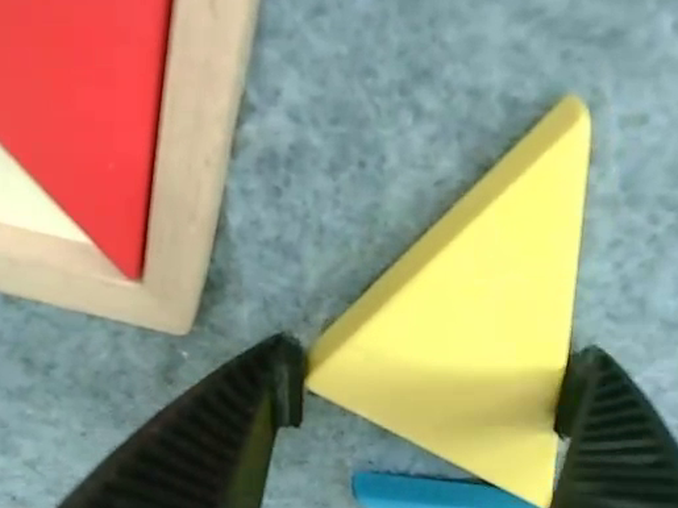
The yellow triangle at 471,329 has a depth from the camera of 4.1 inches.
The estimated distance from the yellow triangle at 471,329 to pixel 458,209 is 0.9 inches.
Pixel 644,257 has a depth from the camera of 4.0 inches.
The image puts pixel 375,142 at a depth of 3.7 inches.
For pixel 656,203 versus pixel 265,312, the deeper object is pixel 265,312.
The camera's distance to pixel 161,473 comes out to 3.4 inches.
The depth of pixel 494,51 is 3.3 inches.
